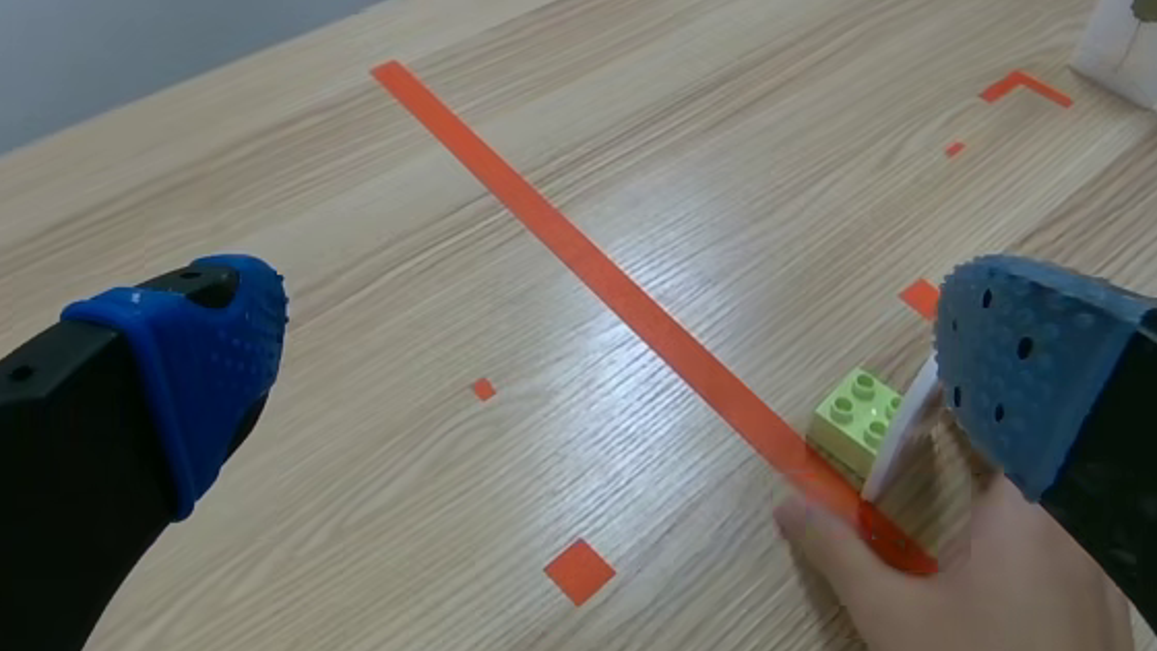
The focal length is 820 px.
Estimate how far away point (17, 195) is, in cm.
43.8
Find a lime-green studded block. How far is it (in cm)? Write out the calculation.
Pixel: (852, 422)
Edge pixels: (833, 455), (881, 383)
Span in pixels = sqrt((881 - 833)**2 + (455 - 383)**2) = 87 px
Actual span ~ 3.7 cm
Depth = focal length * actual span / span in pixels = 820 * 3.7 / 87 = 34.9 cm
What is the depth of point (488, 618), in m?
0.296
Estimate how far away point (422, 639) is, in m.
0.291
